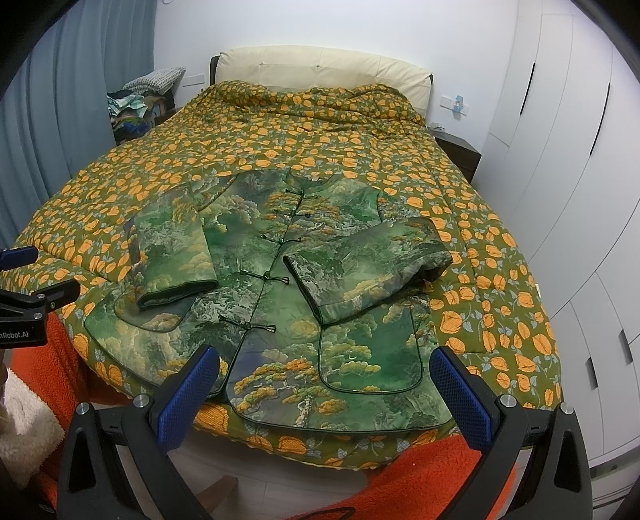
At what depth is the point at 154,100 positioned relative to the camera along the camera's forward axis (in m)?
1.498

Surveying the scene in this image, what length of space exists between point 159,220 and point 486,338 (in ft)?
2.187

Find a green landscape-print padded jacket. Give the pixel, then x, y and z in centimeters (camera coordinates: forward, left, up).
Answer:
[279, 288], at (38.6, 6.5, -4.5)

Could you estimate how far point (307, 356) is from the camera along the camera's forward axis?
30.0 centimetres

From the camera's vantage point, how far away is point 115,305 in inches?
10.13

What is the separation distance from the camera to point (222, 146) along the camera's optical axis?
889mm

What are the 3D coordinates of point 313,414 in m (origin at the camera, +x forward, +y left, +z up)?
(0.237, 0.008, -0.171)

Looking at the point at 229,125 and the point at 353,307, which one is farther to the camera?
the point at 229,125

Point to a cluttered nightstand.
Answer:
[135, 108]

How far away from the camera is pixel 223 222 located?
0.490 m

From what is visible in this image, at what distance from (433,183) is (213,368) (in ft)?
2.945

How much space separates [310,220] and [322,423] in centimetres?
40.4

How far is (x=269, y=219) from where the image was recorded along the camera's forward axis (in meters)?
0.525

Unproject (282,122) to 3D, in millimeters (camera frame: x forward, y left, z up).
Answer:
(1215, 207, 763)

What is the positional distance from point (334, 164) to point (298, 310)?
614 millimetres

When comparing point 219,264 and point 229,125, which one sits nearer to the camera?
point 219,264

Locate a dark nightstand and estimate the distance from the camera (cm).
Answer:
[460,153], 156.1 cm

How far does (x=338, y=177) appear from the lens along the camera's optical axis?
665 millimetres

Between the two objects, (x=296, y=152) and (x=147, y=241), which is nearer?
(x=147, y=241)

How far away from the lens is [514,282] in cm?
45.6
